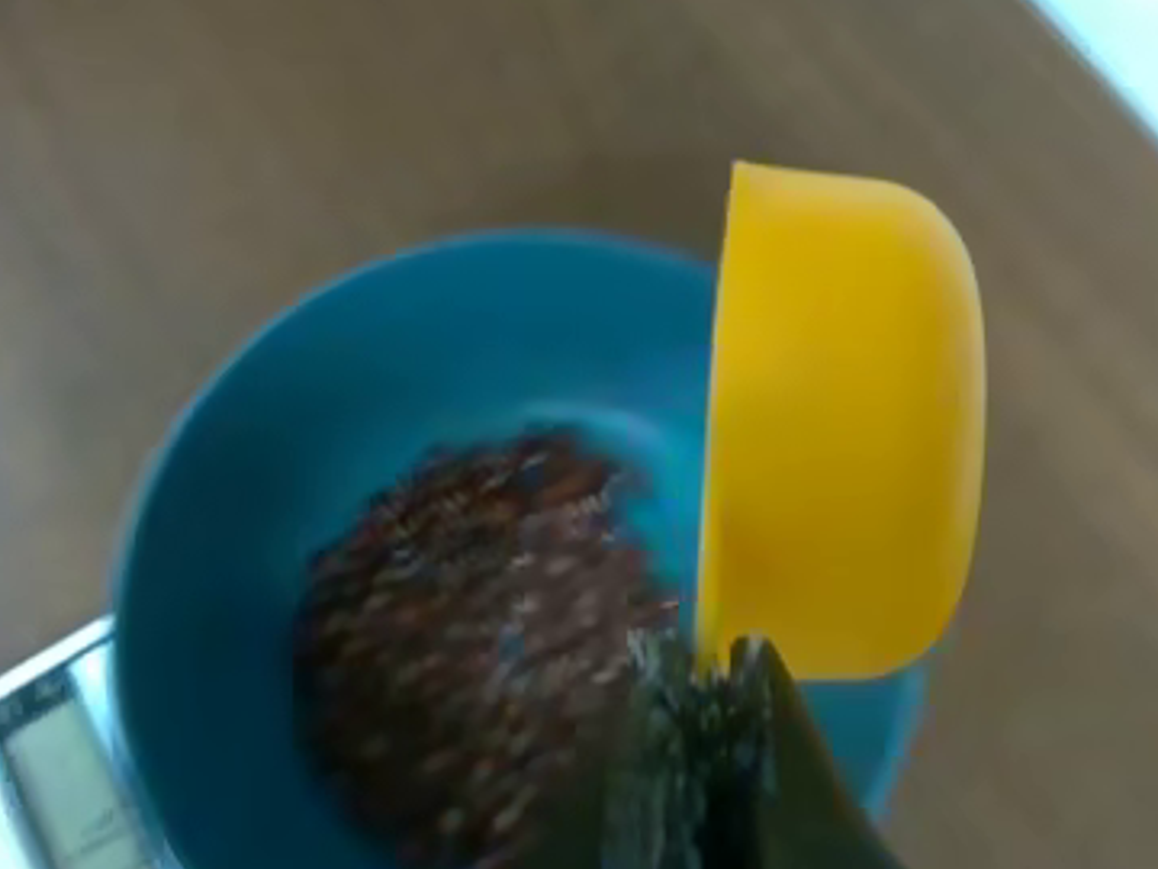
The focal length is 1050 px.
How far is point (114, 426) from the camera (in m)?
0.322
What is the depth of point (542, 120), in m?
0.405
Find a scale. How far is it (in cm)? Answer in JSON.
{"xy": [11, 774], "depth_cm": 26.0}
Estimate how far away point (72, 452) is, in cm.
31.6
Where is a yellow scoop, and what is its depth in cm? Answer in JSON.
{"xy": [847, 371], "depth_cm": 10.7}
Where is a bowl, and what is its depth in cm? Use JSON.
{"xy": [496, 333], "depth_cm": 27.8}
